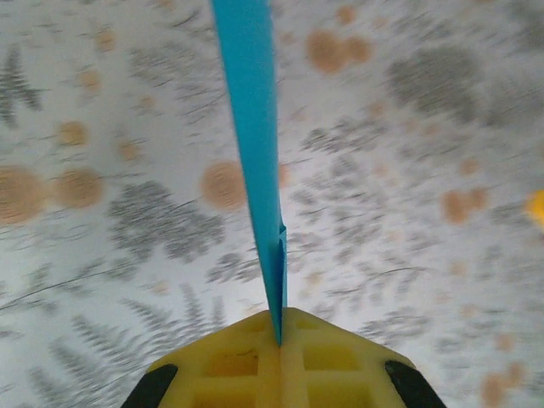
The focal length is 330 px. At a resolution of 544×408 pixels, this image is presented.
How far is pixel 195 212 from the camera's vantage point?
260mm

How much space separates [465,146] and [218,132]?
0.964ft

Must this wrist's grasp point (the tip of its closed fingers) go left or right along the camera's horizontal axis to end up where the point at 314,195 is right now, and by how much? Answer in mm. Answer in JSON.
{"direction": "right", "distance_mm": 35}

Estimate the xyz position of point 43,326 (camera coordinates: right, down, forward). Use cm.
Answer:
(-15.1, 8.0, 21.4)

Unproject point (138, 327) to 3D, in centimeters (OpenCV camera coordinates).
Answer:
(-9.8, 8.8, 23.5)

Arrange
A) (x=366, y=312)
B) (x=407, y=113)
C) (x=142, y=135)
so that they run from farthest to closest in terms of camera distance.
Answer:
(x=407, y=113)
(x=366, y=312)
(x=142, y=135)

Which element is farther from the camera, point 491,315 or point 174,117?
point 491,315

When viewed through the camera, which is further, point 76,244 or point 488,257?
point 488,257

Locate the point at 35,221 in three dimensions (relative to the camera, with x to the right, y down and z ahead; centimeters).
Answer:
(-16.0, 1.1, 21.9)

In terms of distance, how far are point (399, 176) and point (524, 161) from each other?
216 mm

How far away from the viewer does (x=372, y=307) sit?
311 mm

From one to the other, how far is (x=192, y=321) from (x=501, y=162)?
1.329 feet

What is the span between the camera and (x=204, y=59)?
279mm

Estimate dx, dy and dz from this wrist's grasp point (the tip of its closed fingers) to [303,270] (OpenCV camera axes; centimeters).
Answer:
(2.3, 2.3, 19.5)

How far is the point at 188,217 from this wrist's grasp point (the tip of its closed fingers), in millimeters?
180

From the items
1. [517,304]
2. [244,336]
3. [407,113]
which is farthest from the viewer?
[517,304]

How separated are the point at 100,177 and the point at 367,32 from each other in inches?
11.88

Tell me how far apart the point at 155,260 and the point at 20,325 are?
0.09 metres

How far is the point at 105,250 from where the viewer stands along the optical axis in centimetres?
23.3

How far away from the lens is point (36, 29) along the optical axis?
0.23m

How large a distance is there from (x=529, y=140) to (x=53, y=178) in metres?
0.54

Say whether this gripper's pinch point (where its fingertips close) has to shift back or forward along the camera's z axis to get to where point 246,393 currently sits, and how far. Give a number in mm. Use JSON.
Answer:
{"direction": "back", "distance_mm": 35}

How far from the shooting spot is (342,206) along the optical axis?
31.2cm

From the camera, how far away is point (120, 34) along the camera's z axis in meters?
0.26

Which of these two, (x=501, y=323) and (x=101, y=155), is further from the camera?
(x=501, y=323)

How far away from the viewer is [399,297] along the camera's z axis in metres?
0.32

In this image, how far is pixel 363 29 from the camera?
1.151 feet
